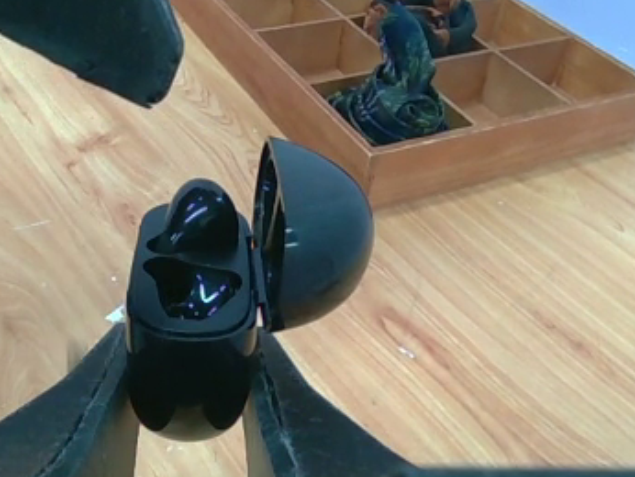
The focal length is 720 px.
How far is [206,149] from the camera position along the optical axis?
0.511 meters

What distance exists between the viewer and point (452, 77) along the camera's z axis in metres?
0.572

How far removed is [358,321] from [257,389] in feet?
0.996

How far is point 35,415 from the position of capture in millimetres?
91

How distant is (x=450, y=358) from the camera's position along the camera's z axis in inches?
15.70

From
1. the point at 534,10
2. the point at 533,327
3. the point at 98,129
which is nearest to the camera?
the point at 533,327

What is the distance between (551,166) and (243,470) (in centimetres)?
34.7

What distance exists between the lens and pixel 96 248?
1.378ft

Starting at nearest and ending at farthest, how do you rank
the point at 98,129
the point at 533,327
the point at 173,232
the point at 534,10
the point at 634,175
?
the point at 173,232 < the point at 533,327 < the point at 98,129 < the point at 634,175 < the point at 534,10

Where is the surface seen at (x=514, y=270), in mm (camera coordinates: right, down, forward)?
(121, 20, 461)

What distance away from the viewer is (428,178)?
491 mm

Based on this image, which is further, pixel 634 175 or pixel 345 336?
pixel 634 175

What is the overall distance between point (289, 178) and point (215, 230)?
0.047ft

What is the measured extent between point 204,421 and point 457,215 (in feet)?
1.331

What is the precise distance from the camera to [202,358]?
0.101 meters

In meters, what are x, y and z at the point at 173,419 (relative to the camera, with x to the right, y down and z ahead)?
(-0.022, 0.027, 0.106)

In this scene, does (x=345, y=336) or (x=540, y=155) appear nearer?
(x=345, y=336)

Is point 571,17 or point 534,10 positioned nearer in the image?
point 534,10

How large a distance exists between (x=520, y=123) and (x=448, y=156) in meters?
0.058

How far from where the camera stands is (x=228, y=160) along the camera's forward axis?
1.658 feet

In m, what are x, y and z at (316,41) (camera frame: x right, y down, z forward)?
(-0.002, -0.161, 0.591)

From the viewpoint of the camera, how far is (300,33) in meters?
0.577

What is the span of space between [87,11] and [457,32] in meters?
0.476
